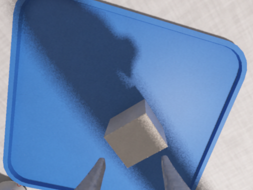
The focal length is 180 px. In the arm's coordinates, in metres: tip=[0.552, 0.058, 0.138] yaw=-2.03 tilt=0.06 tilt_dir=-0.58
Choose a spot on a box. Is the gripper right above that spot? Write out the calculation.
Box: at (135, 134)
Spot straight below the gripper: (135, 123)
Offset right in the image ≈ -0.001 m
Offset up in the image ≈ -0.014 m
Image right, in the arm's axes = (cos(yaw), sin(yaw)) = (cos(-2.03), sin(-2.03)) = (-0.443, -0.896)
Image up, in the arm's axes = (-sin(yaw), cos(yaw)) = (0.896, -0.443)
Move = offset right × image right + offset up × image up = -0.001 × (-0.443, -0.896) + (-0.014) × (0.896, -0.443) = (-0.012, 0.007) m
Target = tip + move = (0.552, 0.058) + (-0.012, 0.007) = (0.540, 0.065) m
Length of the move = √((-0.012)² + 0.007²) = 0.014 m
Lined up (within 0.02 m)? 0.014 < 0.02, so yes
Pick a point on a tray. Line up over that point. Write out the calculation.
Tray: at (102, 78)
Spot straight below the gripper: (135, 123)
Offset right in the image ≈ -0.046 m
Offset up in the image ≈ 0.046 m
Image right, in the arm's axes = (cos(yaw), sin(yaw)) = (cos(-2.03), sin(-2.03)) = (-0.443, -0.896)
Image up, in the arm's axes = (-sin(yaw), cos(yaw)) = (0.896, -0.443)
Move = offset right × image right + offset up × image up = -0.046 × (-0.443, -0.896) + 0.046 × (0.896, -0.443) = (0.062, 0.021) m
Target = tip + move = (0.552, 0.058) + (0.062, 0.021) = (0.614, 0.079) m
Length of the move = √(0.062² + 0.021²) = 0.065 m
Lined up already (within 0.02 m)? 0.065 ≥ 0.02, so no
